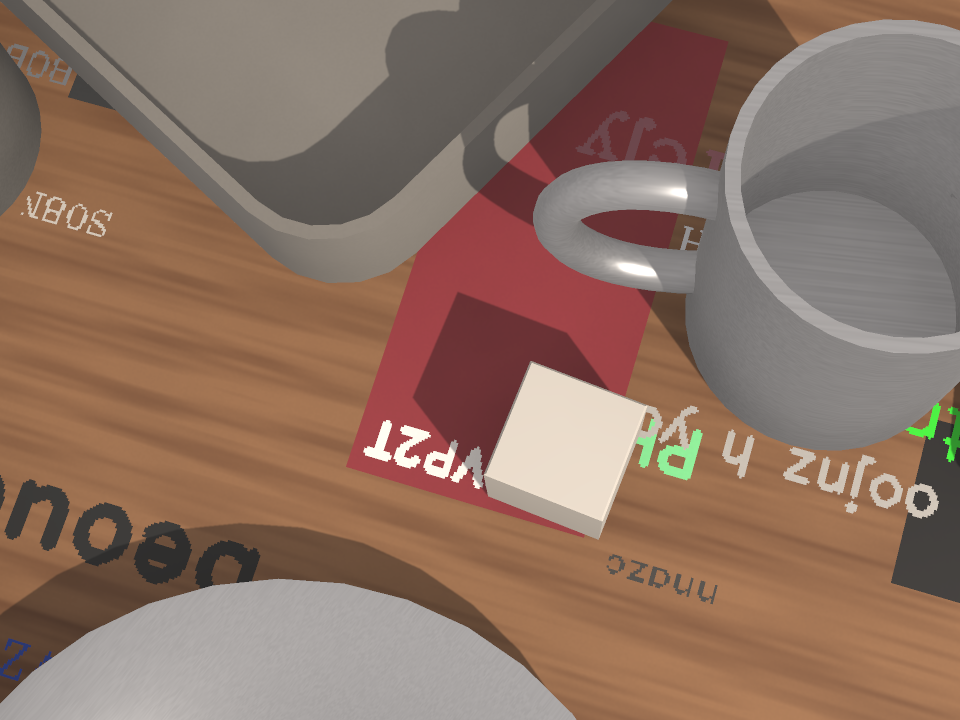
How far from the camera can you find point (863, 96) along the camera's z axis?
0.325 m

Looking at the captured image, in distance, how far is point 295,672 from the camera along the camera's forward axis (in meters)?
0.345

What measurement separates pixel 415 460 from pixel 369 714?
6.0cm

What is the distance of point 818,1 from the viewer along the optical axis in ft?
1.294

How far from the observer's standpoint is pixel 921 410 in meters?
0.341

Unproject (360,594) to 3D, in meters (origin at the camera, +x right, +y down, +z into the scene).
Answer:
(-0.026, 0.052, 0.342)

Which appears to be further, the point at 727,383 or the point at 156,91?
the point at 156,91

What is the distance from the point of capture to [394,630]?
34.1cm

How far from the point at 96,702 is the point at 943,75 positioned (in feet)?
0.733

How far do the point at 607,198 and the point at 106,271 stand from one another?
0.141 meters

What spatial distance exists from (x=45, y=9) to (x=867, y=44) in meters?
0.191

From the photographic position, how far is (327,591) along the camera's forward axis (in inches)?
13.49

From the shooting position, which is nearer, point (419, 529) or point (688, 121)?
point (419, 529)

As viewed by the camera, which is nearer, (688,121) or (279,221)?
(279,221)

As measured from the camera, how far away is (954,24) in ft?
1.283

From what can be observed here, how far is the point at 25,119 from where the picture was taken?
1.253ft

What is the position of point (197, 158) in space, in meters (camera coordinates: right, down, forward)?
(-0.065, -0.046, 0.356)
